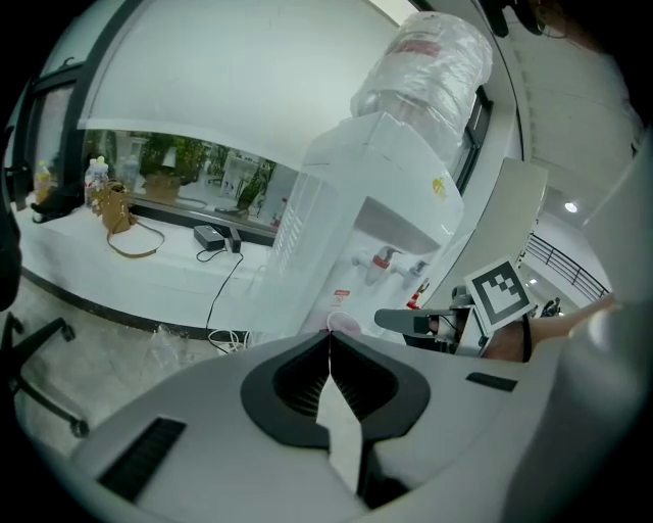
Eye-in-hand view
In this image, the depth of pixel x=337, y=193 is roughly 6.9 in.
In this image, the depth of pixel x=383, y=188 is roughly 6.6 in.
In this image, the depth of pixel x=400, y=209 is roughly 7.6 in.
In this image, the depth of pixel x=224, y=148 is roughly 22.4 in.
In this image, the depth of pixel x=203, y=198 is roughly 26.4 in.
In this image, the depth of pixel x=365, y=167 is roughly 5.8 in.
